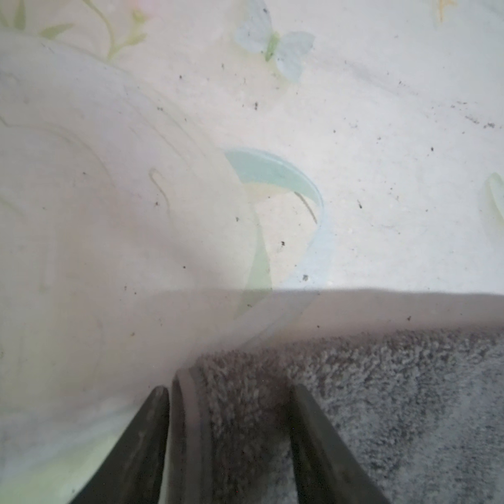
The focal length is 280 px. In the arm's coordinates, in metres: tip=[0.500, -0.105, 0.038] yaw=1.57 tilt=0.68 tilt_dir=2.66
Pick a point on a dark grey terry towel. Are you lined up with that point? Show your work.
Dark grey terry towel: pixel (491, 415)
Spot straight below the gripper: (208, 383)
Error right in the picture ~ 0.154 m
Error up in the picture ~ -0.029 m
Picture right, in the arm's axes = (cos(yaw), sin(yaw)) = (cos(1.57), sin(1.57)) = (0.001, 1.000)
Picture up, in the arm's axes = (-sin(yaw), cos(yaw)) = (-1.000, 0.001)
Move = error right * picture right + error up * picture up = 0.154 * (0.001, 1.000) + (-0.029) * (-1.000, 0.001) = (0.029, 0.154) m
New position = tip + move = (0.500, -0.105) + (0.029, 0.154) = (0.529, 0.049) m
Length of the move = sqrt(0.029**2 + 0.154**2) = 0.157 m
Lined up (within 0.02 m)? 0.157 >= 0.02, so no
